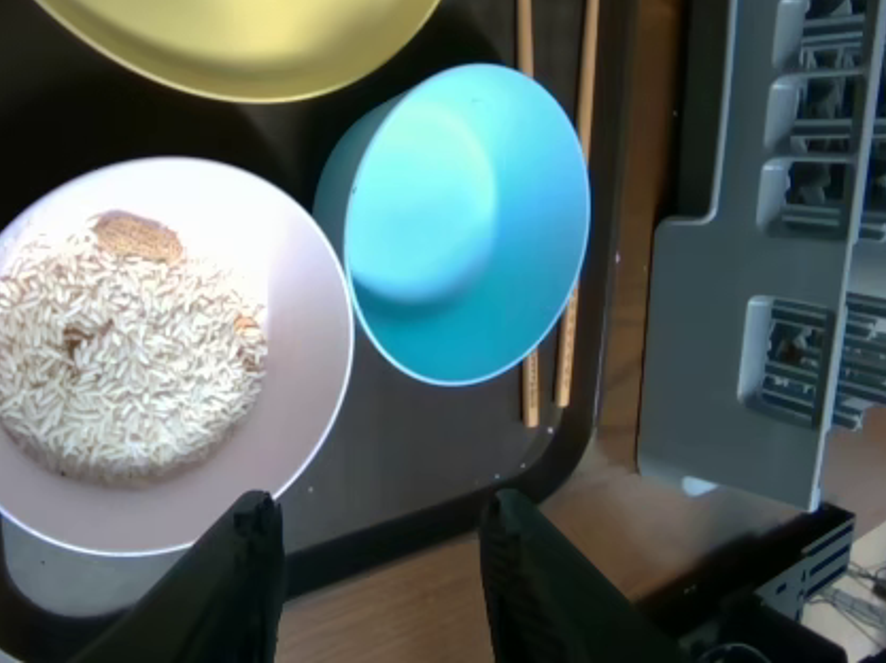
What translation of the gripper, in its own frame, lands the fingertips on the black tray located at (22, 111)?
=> left 107 millimeters, up 27 millimeters, forward 140 millimeters
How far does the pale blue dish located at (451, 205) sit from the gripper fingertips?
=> 223 millimeters
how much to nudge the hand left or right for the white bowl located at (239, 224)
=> left 46 millimeters
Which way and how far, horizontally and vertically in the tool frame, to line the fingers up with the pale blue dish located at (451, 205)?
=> right 34 millimeters, down 31 millimeters
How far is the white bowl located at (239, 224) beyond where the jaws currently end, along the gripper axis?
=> 151 millimeters
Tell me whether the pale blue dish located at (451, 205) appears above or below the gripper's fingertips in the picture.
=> above
